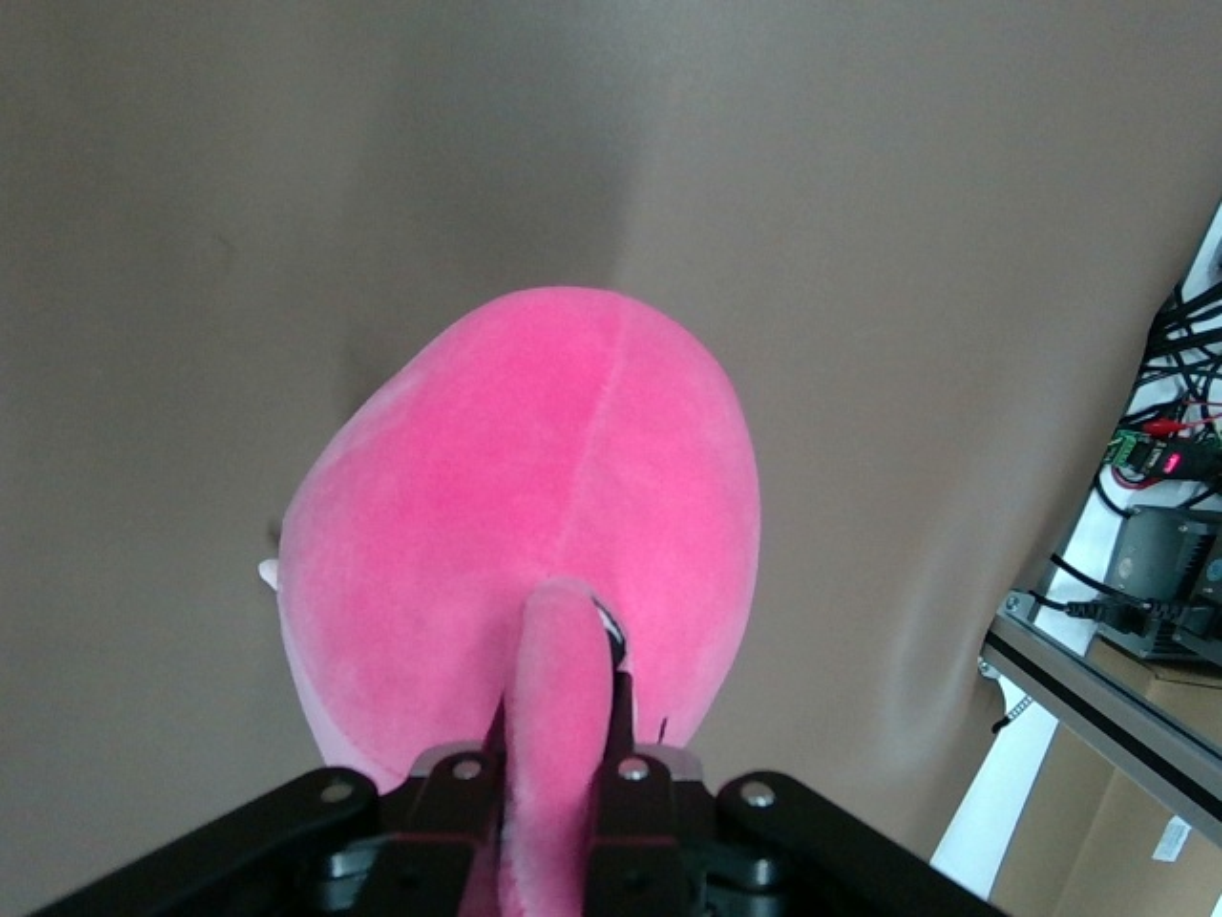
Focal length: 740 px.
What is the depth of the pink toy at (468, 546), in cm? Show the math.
Physical span ≈ 13.2 cm
Opposite edges: (324, 453), (711, 702)
Span in the image = √((711 − 324)² + (702 − 453)²) = 460 px
Depth = focal length × physical span / span in the image = 740 × 13.2 / 460 = 21.2 cm
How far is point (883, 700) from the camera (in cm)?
62.8
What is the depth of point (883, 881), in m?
0.093
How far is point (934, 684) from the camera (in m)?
0.631
